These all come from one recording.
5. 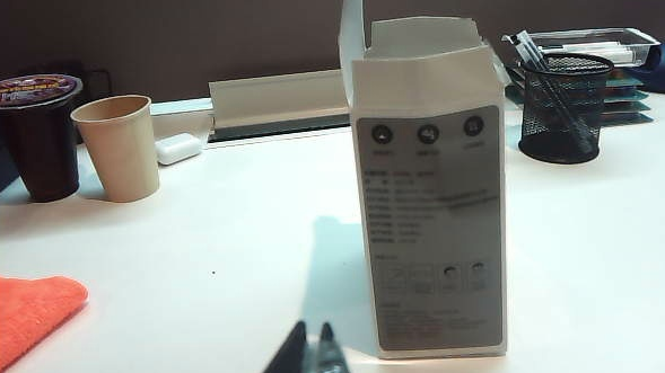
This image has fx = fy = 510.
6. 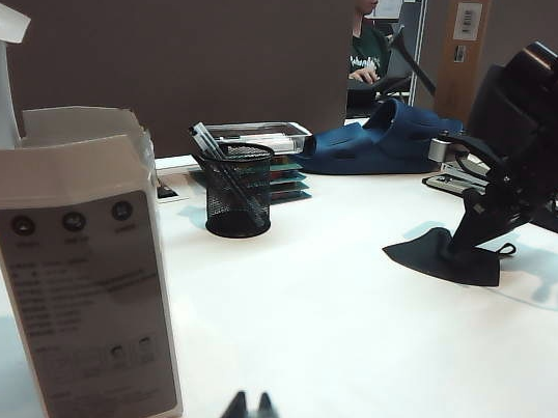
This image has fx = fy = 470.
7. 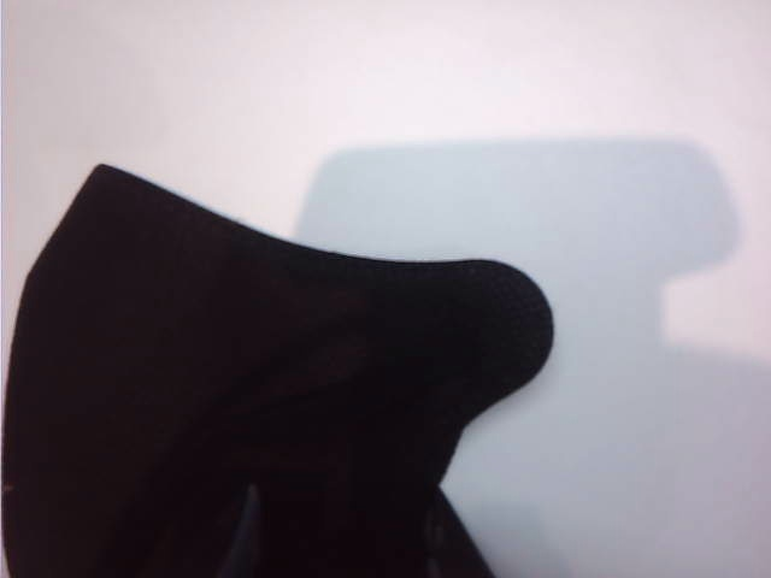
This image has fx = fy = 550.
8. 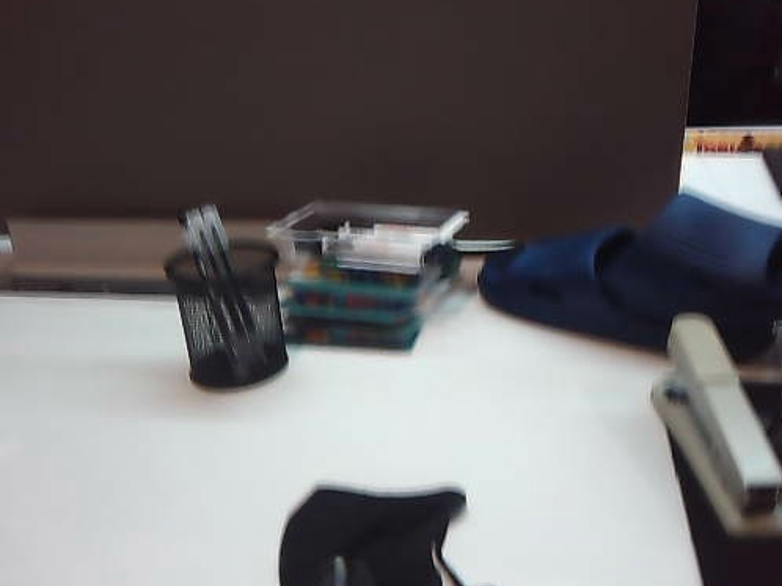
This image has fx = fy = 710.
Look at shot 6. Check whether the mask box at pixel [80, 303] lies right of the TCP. No
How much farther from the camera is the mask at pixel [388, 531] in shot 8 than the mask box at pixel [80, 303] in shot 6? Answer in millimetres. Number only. 165
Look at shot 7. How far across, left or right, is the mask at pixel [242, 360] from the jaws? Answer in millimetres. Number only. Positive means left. 21
